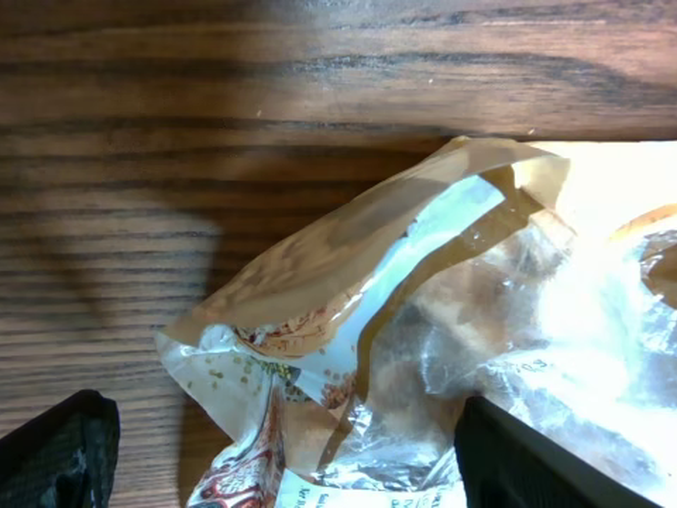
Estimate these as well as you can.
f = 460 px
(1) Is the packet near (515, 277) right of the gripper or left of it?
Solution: Right
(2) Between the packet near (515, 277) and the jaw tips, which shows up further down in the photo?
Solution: The jaw tips
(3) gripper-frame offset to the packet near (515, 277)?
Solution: Right 47 mm, up 28 mm, forward 9 mm
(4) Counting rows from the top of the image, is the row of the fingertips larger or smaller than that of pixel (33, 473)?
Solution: Smaller
